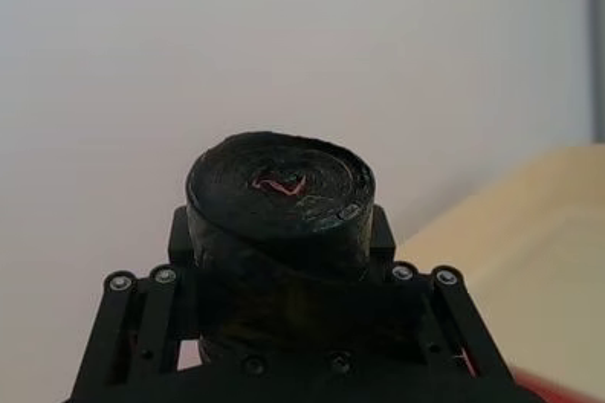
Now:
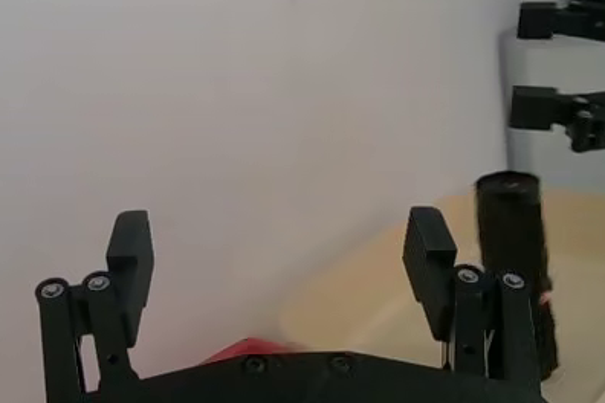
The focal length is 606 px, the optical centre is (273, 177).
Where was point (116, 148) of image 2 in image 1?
[203, 112]
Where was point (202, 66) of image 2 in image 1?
[286, 24]
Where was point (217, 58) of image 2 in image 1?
[301, 16]
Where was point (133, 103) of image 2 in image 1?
[219, 65]
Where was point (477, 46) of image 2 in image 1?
out of view
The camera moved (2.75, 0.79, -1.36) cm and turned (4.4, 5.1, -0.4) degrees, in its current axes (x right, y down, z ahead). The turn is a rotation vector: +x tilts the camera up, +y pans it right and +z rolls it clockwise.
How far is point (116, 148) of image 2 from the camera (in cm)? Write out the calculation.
Same point in image 1: (203, 112)
Lens distortion: small
Corrected for the turn = (203, 112) rotated by (-4.4, -5.1, 0.4) degrees = (148, 158)
Parallax in x = 148 − 116 = 32 px
Pixels from centre = 148 − 273 = -125 px
Depth = (focal length × move right − pixels from centre × move ahead) ÷ parallax = (606 × 2.75 − (-125) × (-1.36)) ÷ 32 = (1666.5 − 170) ÷ 32 = 1496.5 ÷ 32 = 46.8 cm
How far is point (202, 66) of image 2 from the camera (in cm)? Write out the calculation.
Same point in image 1: (286, 24)
Lens distortion: small
Corrected for the turn = (286, 24) rotated by (-4.4, -5.1, 0.4) degrees = (233, 72)
Parallax in x = 233 − 202 = 31 px
Pixels from centre = 233 − 273 = -40 px
Depth = (focal length × move right − pixels from centre × move ahead) ÷ parallax = (606 × 2.75 − (-40) × (-1.36)) ÷ 31 = (1666.5 − 54.4) ÷ 31 = 1612.1 ÷ 31 = 52.0 cm
